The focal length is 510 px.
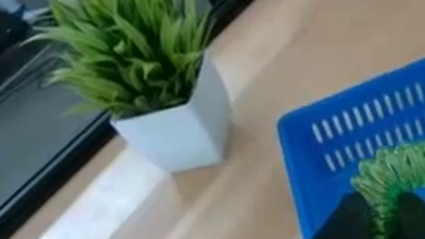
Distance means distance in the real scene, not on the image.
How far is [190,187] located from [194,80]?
0.09 m

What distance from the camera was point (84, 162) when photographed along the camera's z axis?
0.52 metres

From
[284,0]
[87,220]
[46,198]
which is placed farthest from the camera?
[284,0]

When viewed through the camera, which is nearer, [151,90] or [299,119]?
[299,119]

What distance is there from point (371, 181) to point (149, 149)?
33.2 cm

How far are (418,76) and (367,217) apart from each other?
0.836 ft

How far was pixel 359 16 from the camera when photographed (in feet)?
1.66

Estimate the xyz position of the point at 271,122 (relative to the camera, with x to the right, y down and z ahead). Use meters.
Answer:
(0.051, 0.003, 0.442)

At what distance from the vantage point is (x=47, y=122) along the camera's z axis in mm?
2755

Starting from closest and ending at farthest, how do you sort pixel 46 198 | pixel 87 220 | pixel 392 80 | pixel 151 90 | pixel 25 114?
1. pixel 392 80
2. pixel 151 90
3. pixel 87 220
4. pixel 46 198
5. pixel 25 114

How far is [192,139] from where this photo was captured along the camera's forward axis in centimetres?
40.8

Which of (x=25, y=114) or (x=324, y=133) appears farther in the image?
(x=25, y=114)

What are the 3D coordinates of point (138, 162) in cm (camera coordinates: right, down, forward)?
(-6.5, 3.9, 48.6)

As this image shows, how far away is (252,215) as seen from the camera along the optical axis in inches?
14.57

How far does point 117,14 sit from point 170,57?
4.4cm

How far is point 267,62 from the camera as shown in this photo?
515 millimetres

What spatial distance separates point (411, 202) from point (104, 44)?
303 millimetres

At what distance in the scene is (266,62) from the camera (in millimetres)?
516

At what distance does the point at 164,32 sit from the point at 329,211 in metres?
0.17

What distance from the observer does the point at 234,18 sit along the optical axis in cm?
62.1

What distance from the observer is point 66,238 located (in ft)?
1.47

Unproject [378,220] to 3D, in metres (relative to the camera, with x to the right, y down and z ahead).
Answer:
(0.030, 0.018, 0.089)

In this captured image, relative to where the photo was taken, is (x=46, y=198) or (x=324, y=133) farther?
(x=46, y=198)
